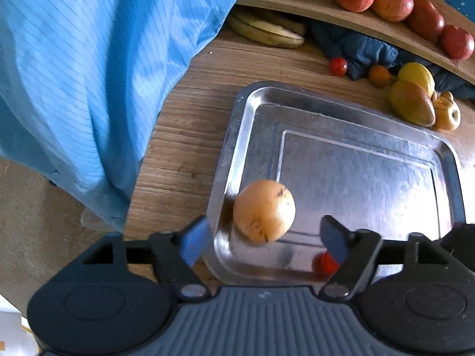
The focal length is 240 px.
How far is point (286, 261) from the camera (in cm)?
19.7
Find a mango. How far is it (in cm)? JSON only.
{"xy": [412, 102], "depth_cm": 27.4}
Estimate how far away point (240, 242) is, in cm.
19.8
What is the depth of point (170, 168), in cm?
22.0
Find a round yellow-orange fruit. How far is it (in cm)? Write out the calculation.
Pixel: (264, 211)
Edge pixels: (262, 243), (265, 180)
Span in pixels = √((265 − 262)² + (243 − 180)²) = 63 px
Actual span ≈ 5.2 cm
Distance = focal length × actual span ÷ span in pixels = 240 × 5.2 ÷ 63 = 19.8 cm
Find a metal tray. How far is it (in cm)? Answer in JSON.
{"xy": [361, 137], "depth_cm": 27.7}
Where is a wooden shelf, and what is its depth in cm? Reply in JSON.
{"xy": [328, 7], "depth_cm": 29.9}
